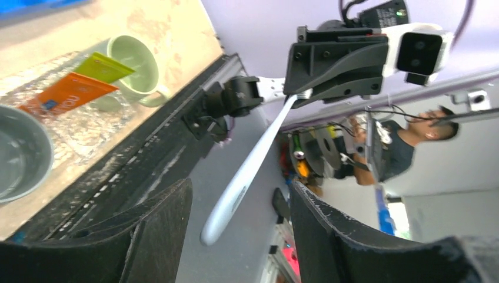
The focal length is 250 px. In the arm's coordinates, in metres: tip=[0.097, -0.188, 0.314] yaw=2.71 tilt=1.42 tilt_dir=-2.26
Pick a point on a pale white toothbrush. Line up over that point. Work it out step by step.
Pale white toothbrush: pixel (229, 200)
Going straight down, the gripper lands at: (240, 184)
Offset right in the image ≈ -0.011 m
Offset up in the image ≈ -0.012 m
Image right, in the arm's axes = (cos(yaw), sin(yaw)) = (cos(2.71), sin(2.71)) = (-0.908, 0.418)
Image up, in the arm's axes = (-sin(yaw), cos(yaw)) = (-0.418, -0.908)
Move = offset right × image right + offset up × image up = -0.011 × (-0.908, 0.418) + (-0.012) × (-0.418, -0.908) = (0.015, 0.006) m
Target = tip + move = (0.097, -0.188) + (0.015, 0.006) = (0.112, -0.182) m
Length of the move = √(0.015² + 0.006²) = 0.016 m
Lined up already (within 0.02 m)? 0.016 < 0.02, so yes
